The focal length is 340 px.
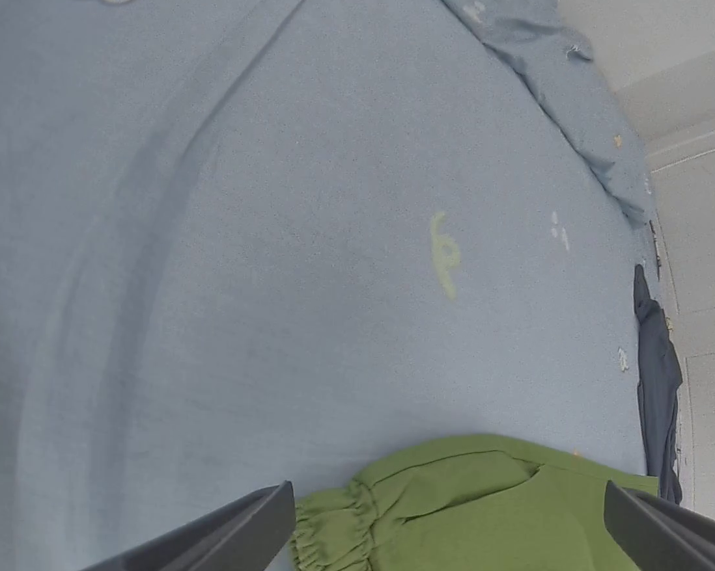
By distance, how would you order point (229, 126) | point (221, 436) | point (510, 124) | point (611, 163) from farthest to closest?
1. point (611, 163)
2. point (510, 124)
3. point (229, 126)
4. point (221, 436)

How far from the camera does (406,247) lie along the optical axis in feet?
0.584

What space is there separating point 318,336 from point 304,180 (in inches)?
2.72

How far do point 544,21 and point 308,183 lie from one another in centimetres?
48.4

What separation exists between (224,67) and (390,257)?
0.393ft

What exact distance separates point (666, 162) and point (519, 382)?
1.222 m

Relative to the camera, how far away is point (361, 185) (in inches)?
6.74

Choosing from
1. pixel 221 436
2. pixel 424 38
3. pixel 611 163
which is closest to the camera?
pixel 221 436

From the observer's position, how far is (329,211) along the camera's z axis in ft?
0.512

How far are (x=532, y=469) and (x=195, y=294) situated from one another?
19.3 cm

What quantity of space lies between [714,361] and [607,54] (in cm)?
132.0

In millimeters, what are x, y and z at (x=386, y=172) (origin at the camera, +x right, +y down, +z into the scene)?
(14, -62, 185)

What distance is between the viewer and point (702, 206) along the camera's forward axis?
680mm

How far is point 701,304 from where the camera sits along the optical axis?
2.027ft

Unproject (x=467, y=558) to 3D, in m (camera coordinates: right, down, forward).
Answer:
(0.042, 0.121, 0.115)

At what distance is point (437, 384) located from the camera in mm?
164

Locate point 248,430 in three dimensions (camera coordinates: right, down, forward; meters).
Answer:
(-0.039, 0.048, 0.111)

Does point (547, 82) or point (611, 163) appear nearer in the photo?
point (547, 82)

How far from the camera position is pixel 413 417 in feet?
0.492

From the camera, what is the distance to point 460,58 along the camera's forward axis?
0.933 ft

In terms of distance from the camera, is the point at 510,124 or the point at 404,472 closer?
the point at 404,472

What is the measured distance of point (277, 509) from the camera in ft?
0.266

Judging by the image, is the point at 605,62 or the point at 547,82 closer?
the point at 547,82
